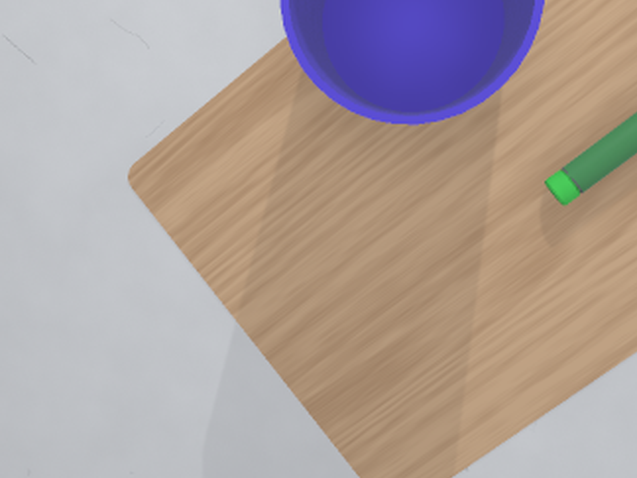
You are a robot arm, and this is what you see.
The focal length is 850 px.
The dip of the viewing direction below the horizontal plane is 79°.
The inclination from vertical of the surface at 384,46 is 90°.
